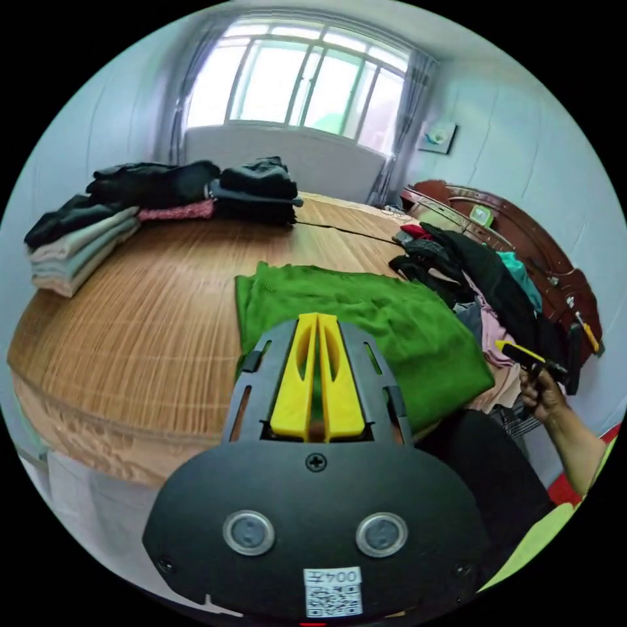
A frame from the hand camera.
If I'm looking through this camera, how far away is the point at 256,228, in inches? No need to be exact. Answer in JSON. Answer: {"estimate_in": 25}
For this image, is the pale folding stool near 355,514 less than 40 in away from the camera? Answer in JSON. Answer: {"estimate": null}
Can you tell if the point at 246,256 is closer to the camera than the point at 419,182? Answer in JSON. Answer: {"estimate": true}
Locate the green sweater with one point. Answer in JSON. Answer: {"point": [385, 320]}
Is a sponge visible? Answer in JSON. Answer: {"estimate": false}
